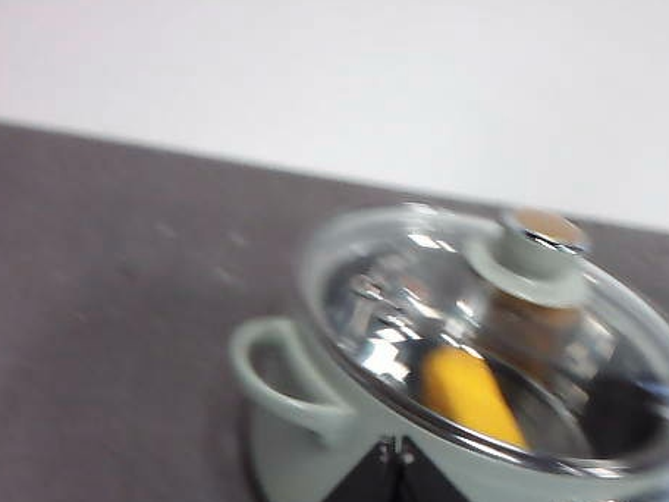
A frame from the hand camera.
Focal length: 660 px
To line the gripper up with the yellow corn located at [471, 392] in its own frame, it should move 1.8 inches right and 4.1 inches down.
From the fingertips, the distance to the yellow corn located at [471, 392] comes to 10.4 inches.
